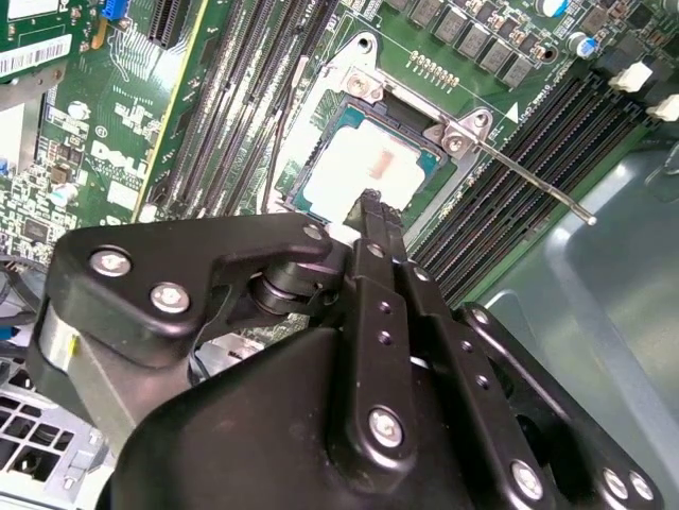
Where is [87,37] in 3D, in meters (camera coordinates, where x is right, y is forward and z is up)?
(-0.087, 0.145, 0.075)

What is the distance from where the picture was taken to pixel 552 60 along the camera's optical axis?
6.22 inches

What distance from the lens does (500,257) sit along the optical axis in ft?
0.682

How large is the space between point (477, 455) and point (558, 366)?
0.117 meters

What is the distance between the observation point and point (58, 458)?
0.231 metres

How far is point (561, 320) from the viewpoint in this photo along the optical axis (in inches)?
6.88

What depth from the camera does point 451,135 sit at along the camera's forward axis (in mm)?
170

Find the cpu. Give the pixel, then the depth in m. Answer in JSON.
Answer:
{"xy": [366, 164], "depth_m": 0.178}

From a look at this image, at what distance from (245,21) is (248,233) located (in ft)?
0.326

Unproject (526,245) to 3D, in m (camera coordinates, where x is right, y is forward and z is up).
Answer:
(0.092, 0.205, 0.003)

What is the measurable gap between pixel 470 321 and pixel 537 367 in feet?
0.065

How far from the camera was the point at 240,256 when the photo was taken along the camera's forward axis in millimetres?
91

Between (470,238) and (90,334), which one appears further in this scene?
(470,238)

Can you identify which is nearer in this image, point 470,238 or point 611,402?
point 611,402

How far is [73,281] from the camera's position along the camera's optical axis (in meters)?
0.064

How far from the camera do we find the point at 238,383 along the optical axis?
6.5 centimetres

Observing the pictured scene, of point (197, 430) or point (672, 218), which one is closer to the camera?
point (197, 430)
